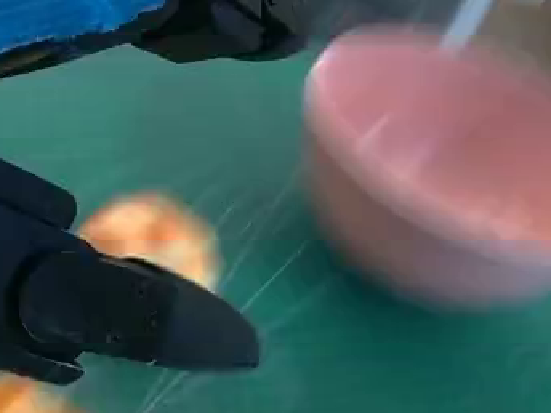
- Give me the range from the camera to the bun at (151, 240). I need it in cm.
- I'd say 32.1cm.
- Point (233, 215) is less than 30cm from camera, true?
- no
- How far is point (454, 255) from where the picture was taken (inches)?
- 12.1in.
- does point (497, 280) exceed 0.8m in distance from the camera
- no
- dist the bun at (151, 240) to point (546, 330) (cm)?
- 26.1cm
